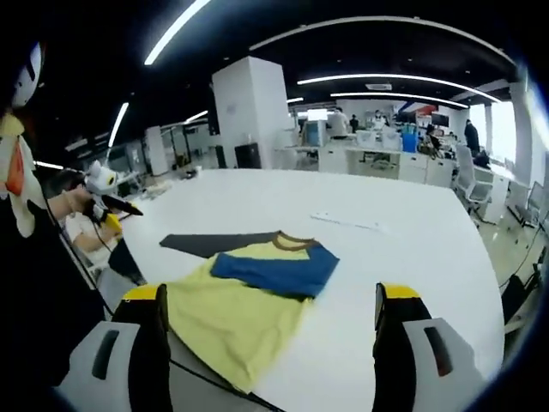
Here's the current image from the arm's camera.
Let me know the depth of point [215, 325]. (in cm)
30 cm
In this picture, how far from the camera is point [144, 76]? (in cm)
228 cm
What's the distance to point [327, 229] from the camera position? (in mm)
590 mm
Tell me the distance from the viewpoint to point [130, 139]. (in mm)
4422 mm
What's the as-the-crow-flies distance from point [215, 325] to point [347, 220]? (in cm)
55 cm
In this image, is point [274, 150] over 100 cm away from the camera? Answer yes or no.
yes
